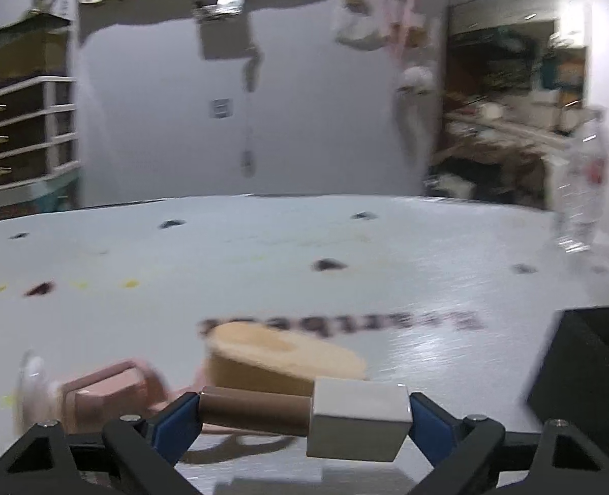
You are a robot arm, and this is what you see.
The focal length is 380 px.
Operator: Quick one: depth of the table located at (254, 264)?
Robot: I'd estimate 364 millimetres.
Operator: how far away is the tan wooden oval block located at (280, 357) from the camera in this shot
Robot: 188 millimetres, roughly.
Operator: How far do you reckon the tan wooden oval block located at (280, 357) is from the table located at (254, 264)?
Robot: 184 millimetres or so.
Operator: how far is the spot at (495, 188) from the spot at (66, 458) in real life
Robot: 1294 millimetres or so.
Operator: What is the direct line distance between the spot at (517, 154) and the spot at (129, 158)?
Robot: Best guess: 1236 millimetres.
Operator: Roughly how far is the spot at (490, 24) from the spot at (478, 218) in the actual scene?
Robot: I get 2684 millimetres.
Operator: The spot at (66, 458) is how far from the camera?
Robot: 65 millimetres, roughly.
